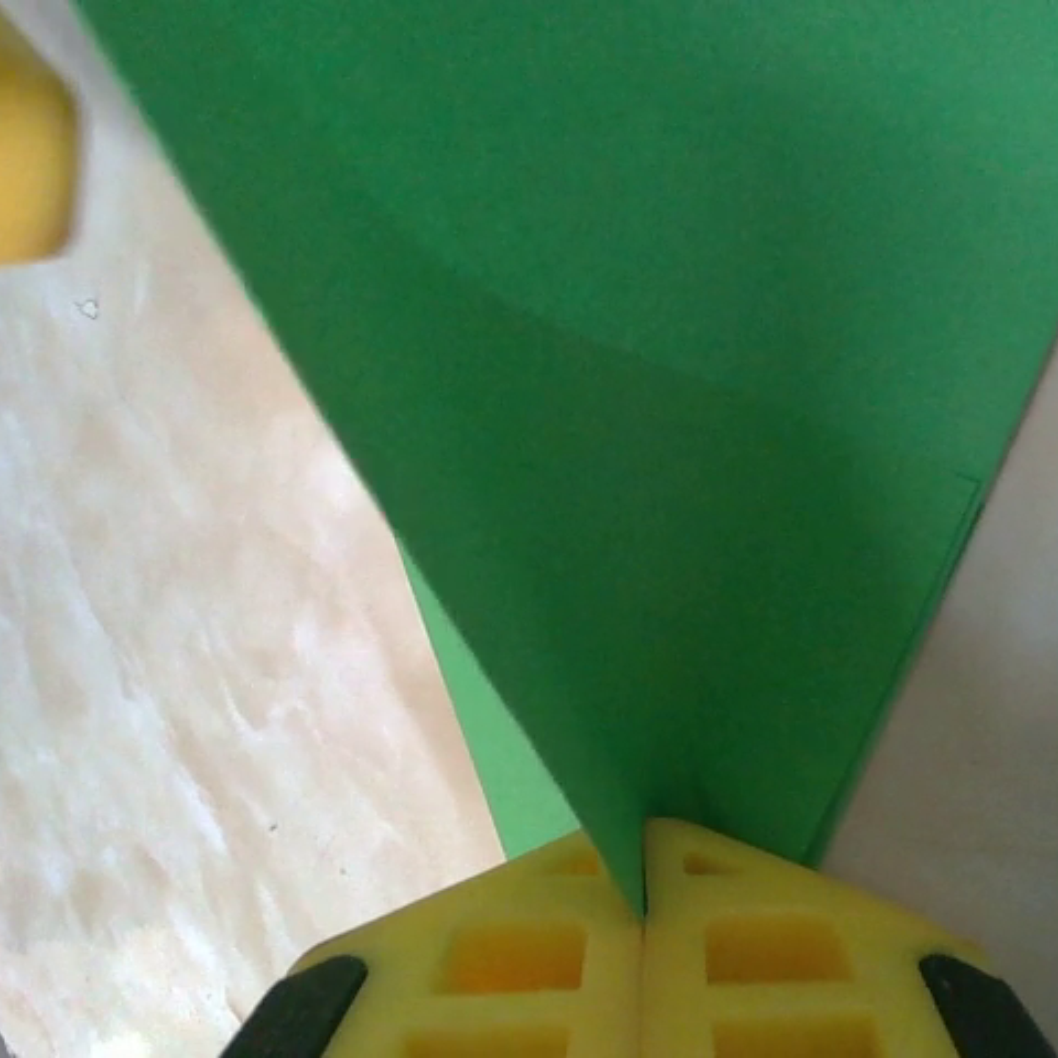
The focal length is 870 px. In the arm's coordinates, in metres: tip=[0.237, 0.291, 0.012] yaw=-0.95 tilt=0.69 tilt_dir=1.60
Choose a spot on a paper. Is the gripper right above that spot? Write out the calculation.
Paper: at (664, 298)
Going straight down, the gripper lands at: (651, 857)
Gap right in the picture ≈ 0.001 m
Gap up in the picture ≈ 0.060 m
Picture right, in the arm's axes = (cos(yaw), sin(yaw)) = (cos(-0.95), sin(-0.95)) = (0.582, -0.813)
Picture up, in the arm's axes = (-sin(yaw), cos(yaw)) = (0.813, 0.582)
Move = gap right × picture right + gap up × picture up = 0.001 × (0.582, -0.813) + 0.060 × (0.813, 0.582) = (0.049, 0.034) m
Target = tip + move = (0.237, 0.291) + (0.049, 0.034) = (0.286, 0.325) m
Distance to move = √(0.049² + 0.034²) = 0.060 m
Lined up (within 0.02 m)? 0.060 ≥ 0.02, so no
